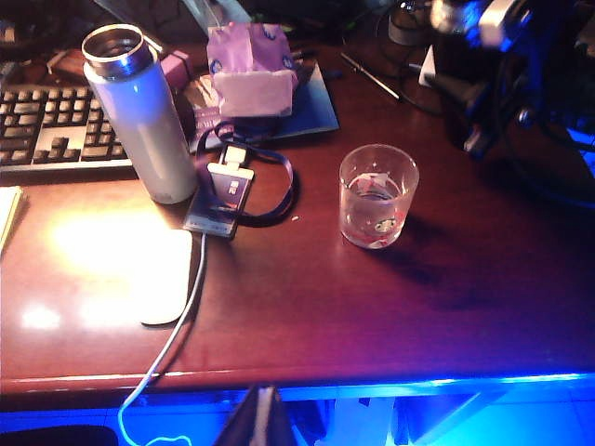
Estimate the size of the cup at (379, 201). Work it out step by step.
Actual size ≈ 11.3 cm
Endpoints: (379, 144), (379, 247)
Size in pixels = 247 - 144 = 103 px
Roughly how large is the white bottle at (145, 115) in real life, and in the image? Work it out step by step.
Actual size ≈ 20.5 cm
Endpoints: (101, 26), (187, 197)
Size in pixels = √((187 - 101)² + (197 - 26)²) = 191 px
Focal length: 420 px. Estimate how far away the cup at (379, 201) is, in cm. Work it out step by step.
Distance = focal length · actual size / size in pixels = 420 · 11.3 / 103 = 46.1 cm
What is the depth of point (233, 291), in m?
0.453
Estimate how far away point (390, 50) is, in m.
0.687
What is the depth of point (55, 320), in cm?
43.9
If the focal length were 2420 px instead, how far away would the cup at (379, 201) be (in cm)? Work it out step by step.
Distance = focal length · actual size / size in pixels = 2420 · 11.3 / 103 = 265.5 cm
